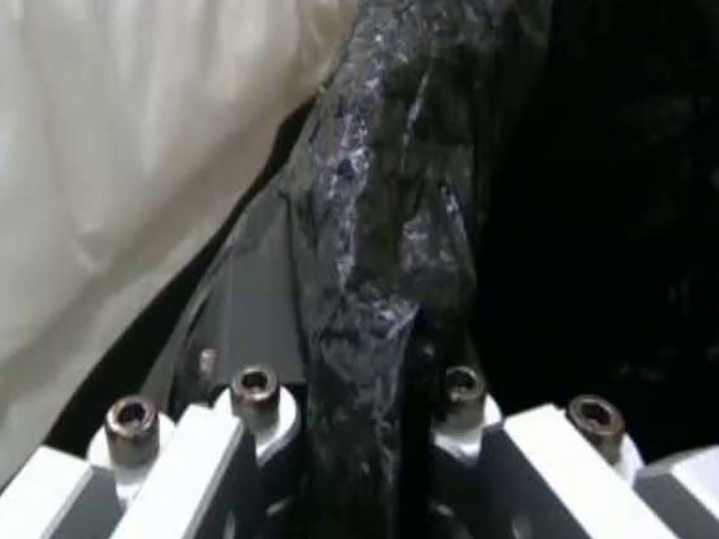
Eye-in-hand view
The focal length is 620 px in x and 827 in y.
What depth would a depth sensor at the camera report for the glossy black bag liner at (x=542, y=156)? Roughly is fine.
=> 198 millimeters
What depth would a depth sensor at the camera report for point (x=660, y=49)? Roughly is fine.
=> 199 millimeters
What depth would a depth sensor at the camera report for point (x=507, y=91)? Roughly is fine.
=> 140 millimeters
What depth would a depth sensor at the camera report for point (x=287, y=490)? Roughly is fine.
=> 97 millimeters
What depth would a depth sensor at the camera report for point (x=43, y=312)? Roughly is fine.
=> 316 millimeters
What depth would a depth sensor at the camera report for point (x=108, y=300)? Roughly is fine.
=> 377 millimeters
Need depth of point (x=98, y=205) from the camera. Roughly is fine.
=> 350 millimeters
